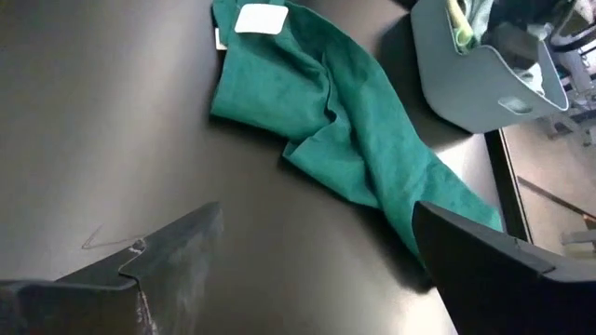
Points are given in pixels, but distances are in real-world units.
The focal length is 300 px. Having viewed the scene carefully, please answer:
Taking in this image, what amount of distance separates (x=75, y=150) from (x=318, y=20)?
254 millimetres

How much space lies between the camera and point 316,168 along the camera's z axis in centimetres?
28.6

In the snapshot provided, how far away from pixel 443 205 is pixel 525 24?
28.4 cm

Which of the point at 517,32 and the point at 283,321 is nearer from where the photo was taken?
the point at 283,321

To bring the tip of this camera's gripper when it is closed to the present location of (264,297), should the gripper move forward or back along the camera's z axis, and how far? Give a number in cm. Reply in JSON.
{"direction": "forward", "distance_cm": 13.2}

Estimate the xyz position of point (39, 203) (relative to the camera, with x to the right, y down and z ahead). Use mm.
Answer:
(-163, 22, 190)

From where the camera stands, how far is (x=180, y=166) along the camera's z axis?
24.4cm

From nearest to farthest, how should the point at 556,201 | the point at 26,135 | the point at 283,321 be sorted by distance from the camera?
the point at 26,135 < the point at 283,321 < the point at 556,201

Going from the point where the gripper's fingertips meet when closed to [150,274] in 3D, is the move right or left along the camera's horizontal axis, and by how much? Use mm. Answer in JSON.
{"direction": "left", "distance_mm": 40}

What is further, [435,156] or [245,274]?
[435,156]

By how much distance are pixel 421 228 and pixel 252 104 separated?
0.638 feet

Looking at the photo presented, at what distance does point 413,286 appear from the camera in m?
0.33

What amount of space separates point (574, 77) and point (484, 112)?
10.412ft

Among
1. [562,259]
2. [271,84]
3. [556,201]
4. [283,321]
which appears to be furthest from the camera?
[556,201]

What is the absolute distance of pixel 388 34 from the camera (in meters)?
0.49

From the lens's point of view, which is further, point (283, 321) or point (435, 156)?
point (435, 156)

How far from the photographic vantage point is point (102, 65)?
0.24 meters

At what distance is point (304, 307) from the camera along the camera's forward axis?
0.26m

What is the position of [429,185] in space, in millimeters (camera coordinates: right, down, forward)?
(142, 18, 325)

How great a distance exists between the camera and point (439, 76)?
0.44 metres

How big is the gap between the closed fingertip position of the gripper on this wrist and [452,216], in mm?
41

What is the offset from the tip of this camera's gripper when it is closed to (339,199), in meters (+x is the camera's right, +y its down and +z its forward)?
(0.033, 0.014, 0.207)

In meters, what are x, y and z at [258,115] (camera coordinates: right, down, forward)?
(-0.034, -0.046, 0.267)

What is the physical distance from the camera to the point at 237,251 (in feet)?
0.80

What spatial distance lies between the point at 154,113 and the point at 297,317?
0.672 feet

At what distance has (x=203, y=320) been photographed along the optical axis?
213 mm

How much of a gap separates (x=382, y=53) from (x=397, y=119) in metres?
0.20
